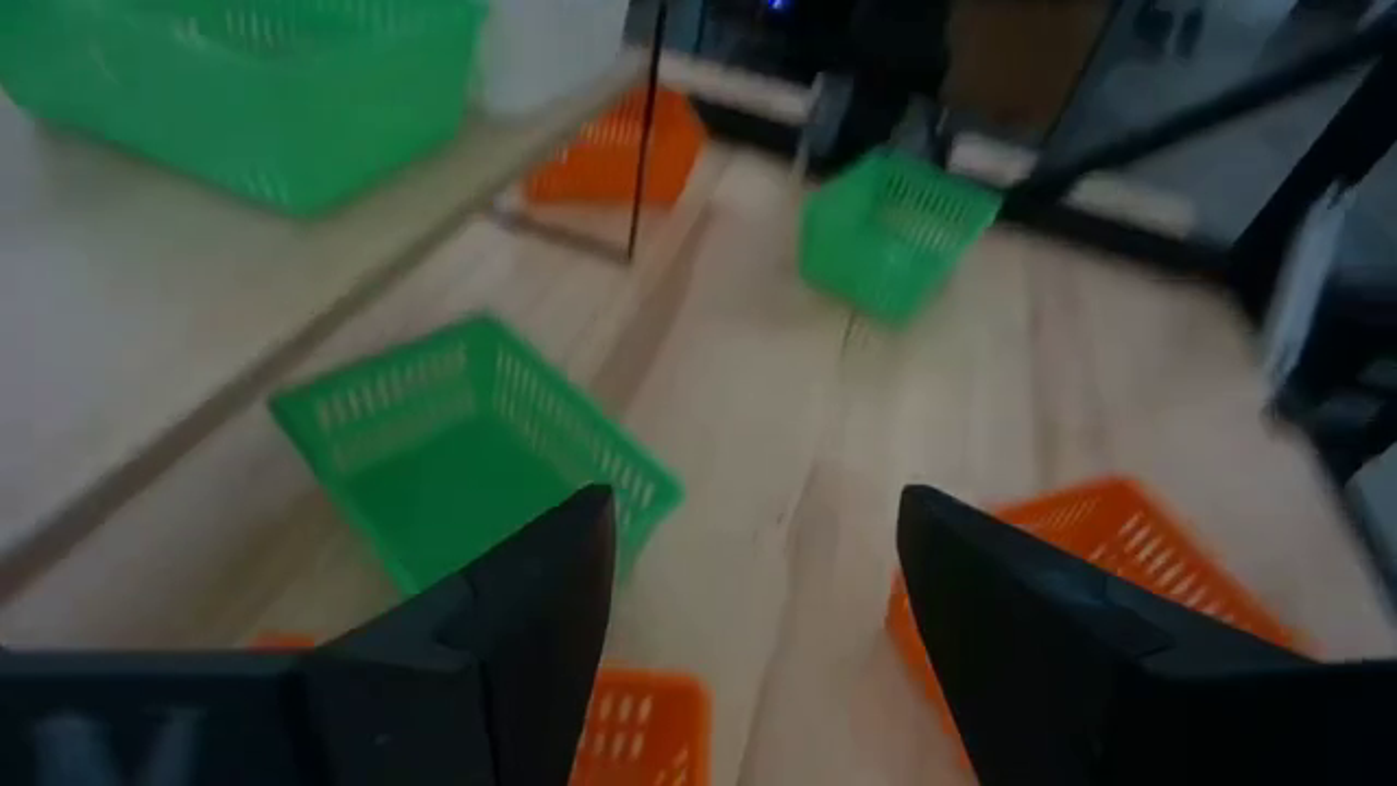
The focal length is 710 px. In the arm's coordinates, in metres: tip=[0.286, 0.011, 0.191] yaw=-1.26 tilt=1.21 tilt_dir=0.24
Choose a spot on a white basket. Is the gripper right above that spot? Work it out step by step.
White basket: at (551, 44)
Where the gripper would land: below the image
Gap right in the image ~ -0.076 m
Gap up in the image ~ 0.263 m
Image right, in the arm's axes = (cos(yaw), sin(yaw)) = (cos(-1.26), sin(-1.26)) = (0.306, -0.952)
Image up, in the arm's axes = (-sin(yaw), cos(yaw)) = (0.952, 0.306)
Move = gap right * image right + gap up * image up = -0.076 * (0.306, -0.952) + 0.263 * (0.952, 0.306) = (0.227, 0.153) m
New position = tip + move = (0.286, 0.011) + (0.227, 0.153) = (0.513, 0.164) m
Distance to move = sqrt(0.227**2 + 0.153**2) = 0.274 m
Lined up (within 0.02 m)? 0.274 >= 0.02, so no
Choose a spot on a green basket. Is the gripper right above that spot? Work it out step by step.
Green basket: at (448, 435)
Where the gripper would land: below the image
Gap right in the image ~ -0.114 m
Gap up in the image ~ 0.201 m
Image right, in the arm's axes = (cos(yaw), sin(yaw)) = (cos(-1.26), sin(-1.26)) = (0.306, -0.952)
Image up, in the arm's axes = (-sin(yaw), cos(yaw)) = (0.952, 0.306)
Move = gap right * image right + gap up * image up = -0.114 * (0.306, -0.952) + 0.201 * (0.952, 0.306) = (0.156, 0.170) m
New position = tip + move = (0.286, 0.011) + (0.156, 0.170) = (0.442, 0.181) m
Distance to move = sqrt(0.156**2 + 0.170**2) = 0.231 m
Lined up (within 0.02 m)? 0.231 >= 0.02, so no
